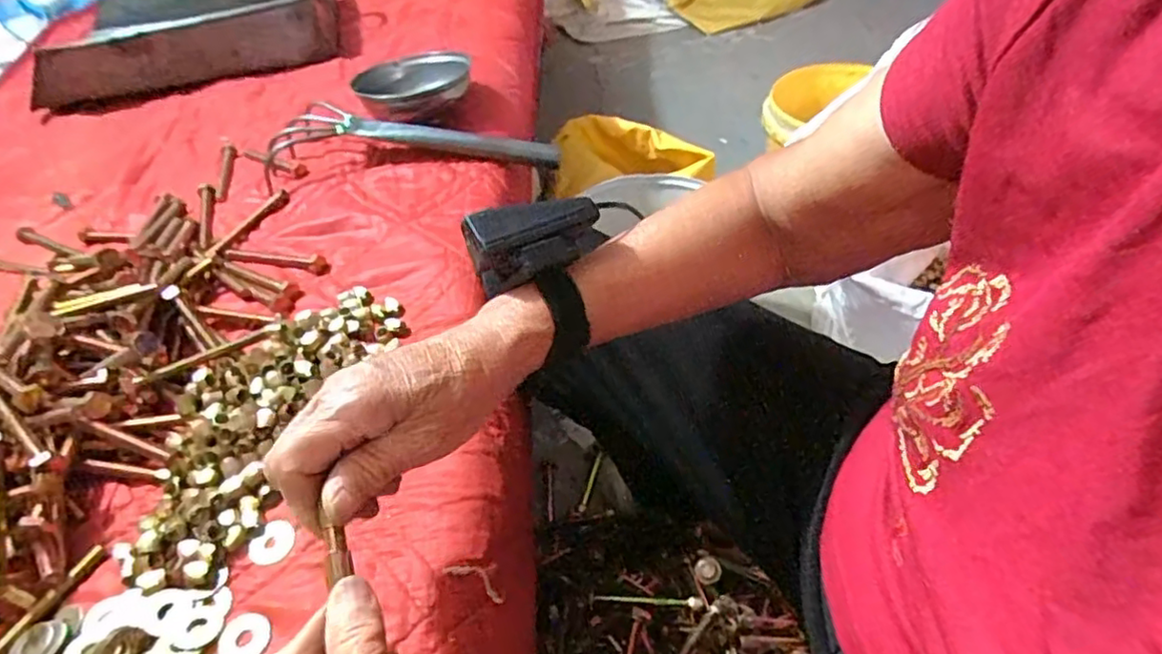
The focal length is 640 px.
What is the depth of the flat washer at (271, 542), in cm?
38.3
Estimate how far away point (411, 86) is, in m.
0.715
